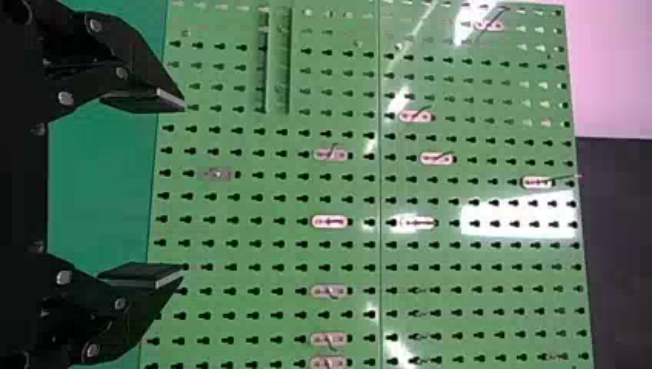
Input: Compute the depth of the point at 246,255 in camera coordinates.
(a) 79 cm
(b) 161 cm
Output: a
Input: Distance of the point at 548,346 from camera < 47 cm?
(a) No
(b) Yes
Output: a
Input: What distance separates the point at 595,191 from the camera?
(a) 332 cm
(b) 178 cm
(c) 618 cm
(d) 95 cm
Output: d
Input: Camera-to-point at 231,180 range?
(a) 81 cm
(b) 38 cm
Output: a
Input: Where along the depth axis is the point at 191,39, counting from the camera?
(a) 84 cm
(b) 280 cm
(c) 153 cm
(d) 46 cm
Output: a
